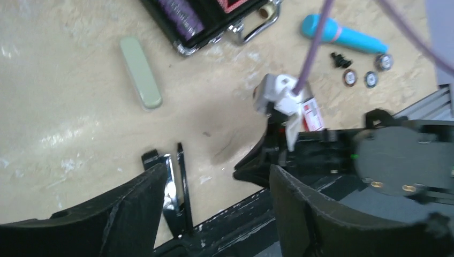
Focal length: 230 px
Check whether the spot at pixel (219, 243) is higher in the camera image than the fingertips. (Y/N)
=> N
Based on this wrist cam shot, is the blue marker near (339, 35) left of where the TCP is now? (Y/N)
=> N
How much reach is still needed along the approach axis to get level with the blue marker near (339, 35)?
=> 35.7 cm
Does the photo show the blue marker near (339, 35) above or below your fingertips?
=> above
